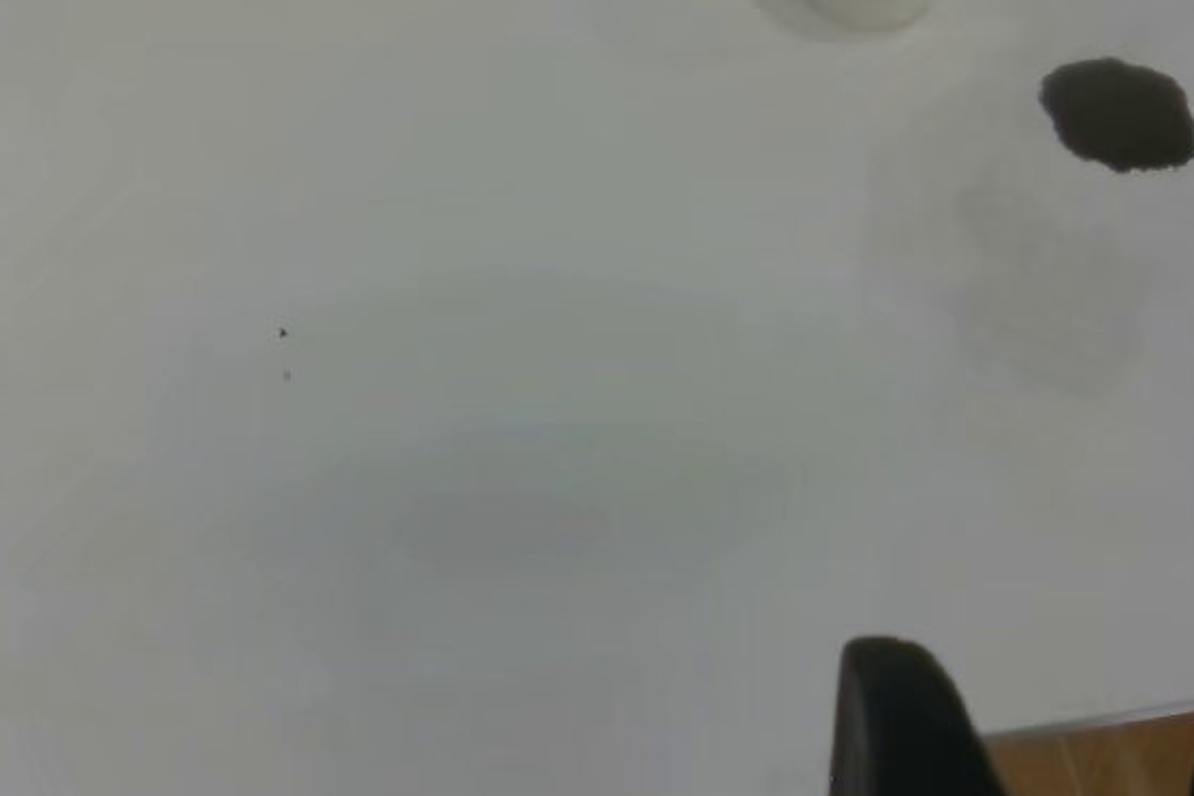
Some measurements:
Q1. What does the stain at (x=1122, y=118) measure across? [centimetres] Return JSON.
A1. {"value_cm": 6.1}

